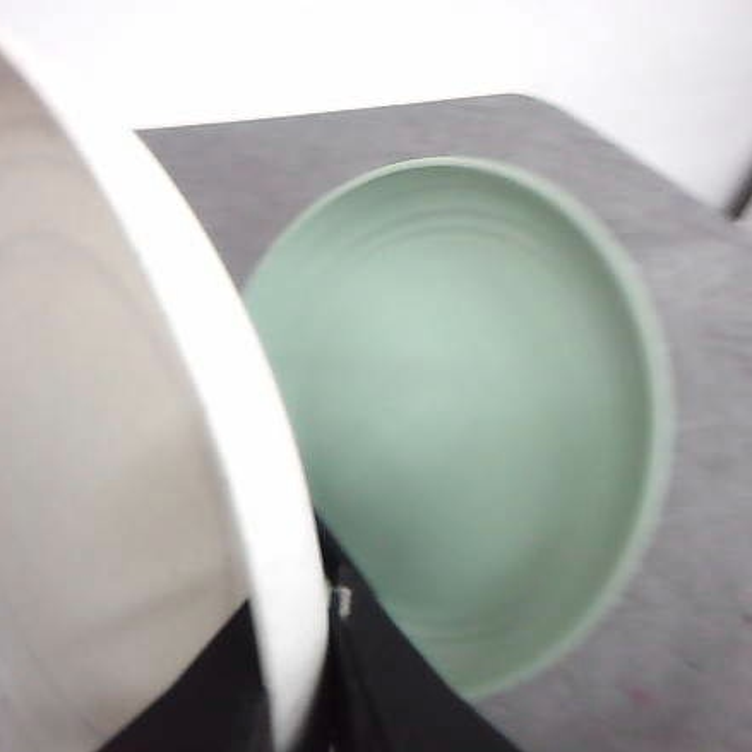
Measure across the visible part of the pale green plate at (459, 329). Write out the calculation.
Real size ≈ 18.9 cm
Opposite edges: (402, 162), (564, 650)
Size in pixels = √((564 − 402)² + (650 − 162)²) = 514 px
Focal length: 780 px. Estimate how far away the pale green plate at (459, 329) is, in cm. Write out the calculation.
Depth = focal length × real size ÷ size in pixels = 780 × 18.9 ÷ 514 = 28.7 cm
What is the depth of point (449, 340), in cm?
31.2
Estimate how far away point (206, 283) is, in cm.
10.4
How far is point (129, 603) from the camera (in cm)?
17.9
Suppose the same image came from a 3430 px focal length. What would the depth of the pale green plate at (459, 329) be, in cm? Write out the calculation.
Depth = focal length × real size ÷ size in pixels = 3430 × 18.9 ÷ 514 = 126.1 cm
